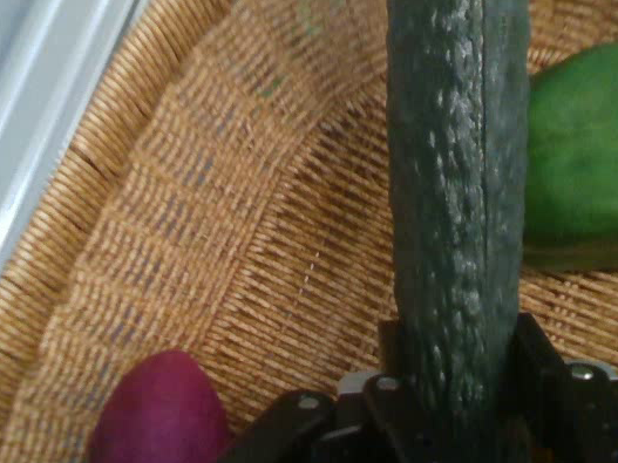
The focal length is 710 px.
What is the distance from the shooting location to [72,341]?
0.804 feet

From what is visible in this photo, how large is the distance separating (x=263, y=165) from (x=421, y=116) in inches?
5.23

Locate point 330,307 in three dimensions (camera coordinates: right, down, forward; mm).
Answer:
(8, 29, 271)

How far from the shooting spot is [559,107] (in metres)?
0.210

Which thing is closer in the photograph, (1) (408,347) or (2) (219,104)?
(1) (408,347)

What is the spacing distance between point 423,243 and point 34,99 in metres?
0.281

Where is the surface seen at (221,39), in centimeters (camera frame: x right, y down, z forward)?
(-3.2, -7.1, 26.3)

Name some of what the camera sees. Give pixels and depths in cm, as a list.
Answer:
- cucumber [617,154]: 20.2 cm

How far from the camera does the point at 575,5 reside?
279 millimetres

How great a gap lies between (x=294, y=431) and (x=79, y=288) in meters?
0.141

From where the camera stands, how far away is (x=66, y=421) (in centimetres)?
24.5

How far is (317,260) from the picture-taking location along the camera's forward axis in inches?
10.85

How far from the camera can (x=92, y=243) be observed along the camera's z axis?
0.245 meters

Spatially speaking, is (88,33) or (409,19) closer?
(409,19)

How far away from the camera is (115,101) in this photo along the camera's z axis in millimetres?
240

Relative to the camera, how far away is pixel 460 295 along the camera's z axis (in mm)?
158

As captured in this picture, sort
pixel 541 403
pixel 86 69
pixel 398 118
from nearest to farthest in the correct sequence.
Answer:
pixel 541 403, pixel 398 118, pixel 86 69

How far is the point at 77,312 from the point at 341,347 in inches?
3.73
